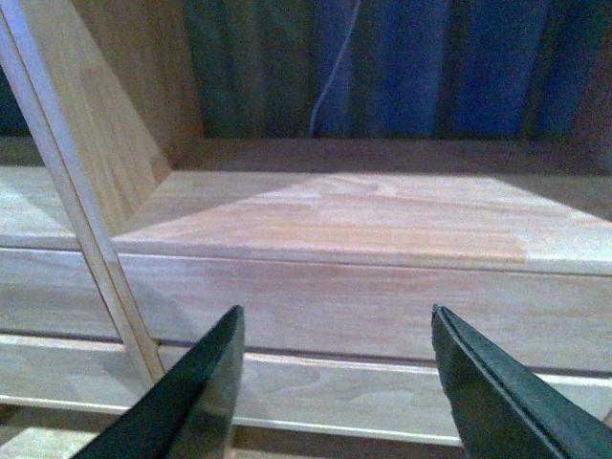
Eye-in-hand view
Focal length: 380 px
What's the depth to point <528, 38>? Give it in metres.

0.593 metres

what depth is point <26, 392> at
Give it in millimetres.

596 millimetres

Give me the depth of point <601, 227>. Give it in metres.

0.382 metres

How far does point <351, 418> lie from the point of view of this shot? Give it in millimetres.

528 millimetres

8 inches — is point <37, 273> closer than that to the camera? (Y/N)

N

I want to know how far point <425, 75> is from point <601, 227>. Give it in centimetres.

38.2 centimetres

